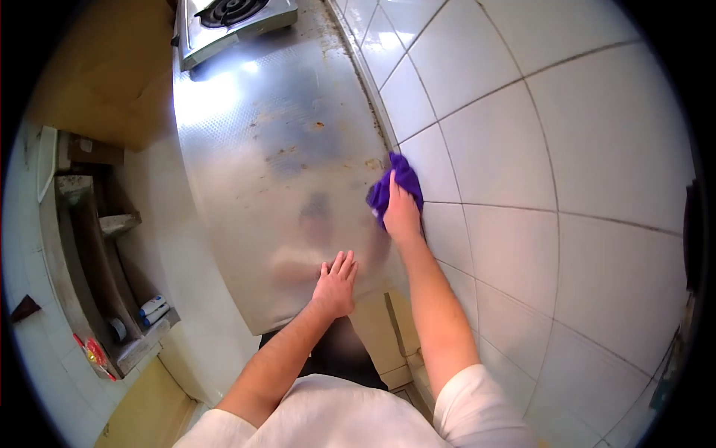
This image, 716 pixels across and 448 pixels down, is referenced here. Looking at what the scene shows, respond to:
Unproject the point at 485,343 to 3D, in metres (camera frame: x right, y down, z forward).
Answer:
(0.300, 0.240, 0.413)

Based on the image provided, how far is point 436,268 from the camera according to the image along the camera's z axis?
0.440m

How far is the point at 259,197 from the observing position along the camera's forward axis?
54.3 cm

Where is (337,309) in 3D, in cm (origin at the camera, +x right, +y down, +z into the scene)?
(-3.2, 15.4, 47.1)

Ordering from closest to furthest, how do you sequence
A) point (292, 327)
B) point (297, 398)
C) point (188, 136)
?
point (297, 398)
point (292, 327)
point (188, 136)

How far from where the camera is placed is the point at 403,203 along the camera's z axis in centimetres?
51.3

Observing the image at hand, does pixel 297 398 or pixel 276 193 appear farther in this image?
pixel 276 193

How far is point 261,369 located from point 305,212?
0.862 m

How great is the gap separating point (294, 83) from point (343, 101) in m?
0.147

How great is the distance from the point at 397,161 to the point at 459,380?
1.543ft

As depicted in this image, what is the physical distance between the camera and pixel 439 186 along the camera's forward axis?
42.7 cm

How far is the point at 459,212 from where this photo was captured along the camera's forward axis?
1.284 feet

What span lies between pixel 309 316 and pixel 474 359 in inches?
12.15

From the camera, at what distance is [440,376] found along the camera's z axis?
0.304m

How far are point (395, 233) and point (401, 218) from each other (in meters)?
0.036

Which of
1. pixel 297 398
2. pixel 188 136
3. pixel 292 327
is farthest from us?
pixel 188 136

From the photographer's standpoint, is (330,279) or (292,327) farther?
(330,279)

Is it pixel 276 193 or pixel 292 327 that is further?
pixel 276 193

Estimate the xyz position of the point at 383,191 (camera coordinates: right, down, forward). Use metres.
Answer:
(0.075, -0.110, 0.548)

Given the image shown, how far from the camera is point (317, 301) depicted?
0.467m

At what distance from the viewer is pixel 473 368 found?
0.861 feet

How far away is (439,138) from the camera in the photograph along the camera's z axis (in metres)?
0.363

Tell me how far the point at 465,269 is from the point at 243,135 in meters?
0.617
